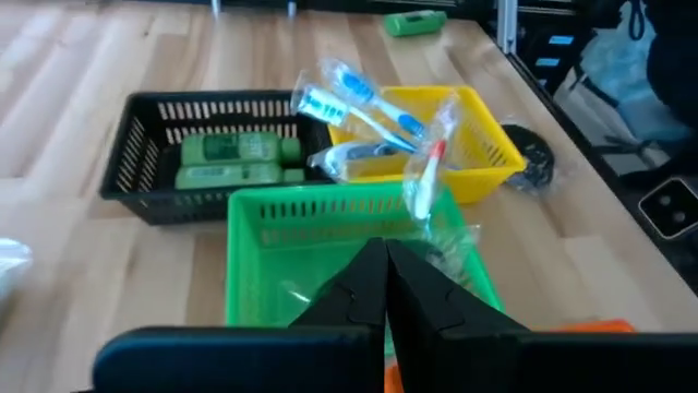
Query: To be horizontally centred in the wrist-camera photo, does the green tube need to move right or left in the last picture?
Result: right
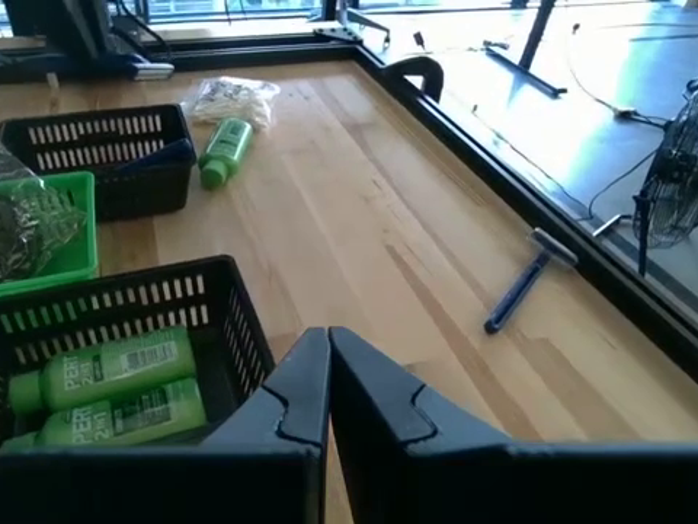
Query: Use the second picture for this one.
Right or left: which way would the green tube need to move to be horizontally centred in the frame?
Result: right
